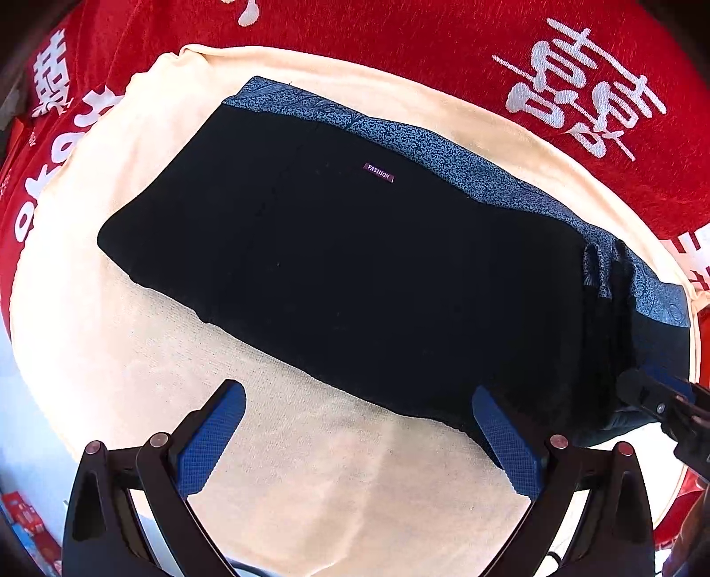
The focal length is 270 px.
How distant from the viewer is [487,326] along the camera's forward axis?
0.589ft

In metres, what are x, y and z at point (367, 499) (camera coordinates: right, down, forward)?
(0.007, 0.149, 0.169)

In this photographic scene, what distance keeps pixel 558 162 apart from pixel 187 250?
36.6 centimetres

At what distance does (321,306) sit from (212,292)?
0.075 meters

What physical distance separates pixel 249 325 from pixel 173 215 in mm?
103

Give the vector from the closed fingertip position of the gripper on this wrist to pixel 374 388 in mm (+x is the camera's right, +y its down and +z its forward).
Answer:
(11, 20, 42)

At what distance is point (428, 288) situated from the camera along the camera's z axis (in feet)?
0.598

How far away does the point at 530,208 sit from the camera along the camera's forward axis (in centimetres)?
19.7

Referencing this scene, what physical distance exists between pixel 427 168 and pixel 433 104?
10.5 centimetres

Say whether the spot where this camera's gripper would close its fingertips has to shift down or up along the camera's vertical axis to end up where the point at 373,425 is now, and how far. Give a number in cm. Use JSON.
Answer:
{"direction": "down", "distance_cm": 5.1}

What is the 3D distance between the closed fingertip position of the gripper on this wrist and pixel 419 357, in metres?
0.060

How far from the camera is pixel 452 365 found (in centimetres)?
17.5

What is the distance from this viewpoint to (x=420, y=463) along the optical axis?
176 mm

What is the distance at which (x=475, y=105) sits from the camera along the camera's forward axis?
0.212 metres

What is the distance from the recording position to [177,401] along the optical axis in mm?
160

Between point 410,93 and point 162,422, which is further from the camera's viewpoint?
point 410,93

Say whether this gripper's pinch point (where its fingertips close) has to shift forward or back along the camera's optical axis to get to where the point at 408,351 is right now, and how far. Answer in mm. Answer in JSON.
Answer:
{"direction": "forward", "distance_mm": 45}

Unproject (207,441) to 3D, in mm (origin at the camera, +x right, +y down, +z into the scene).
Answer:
(-49, 44, 70)

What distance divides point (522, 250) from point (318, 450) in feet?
0.717

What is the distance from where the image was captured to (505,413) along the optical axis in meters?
0.069

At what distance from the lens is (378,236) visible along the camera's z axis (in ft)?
0.605

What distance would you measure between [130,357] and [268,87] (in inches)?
9.96

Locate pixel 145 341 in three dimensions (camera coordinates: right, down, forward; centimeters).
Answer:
(-16.3, 3.0, 16.2)

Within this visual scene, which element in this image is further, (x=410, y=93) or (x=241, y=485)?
(x=410, y=93)

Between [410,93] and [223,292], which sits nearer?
[223,292]
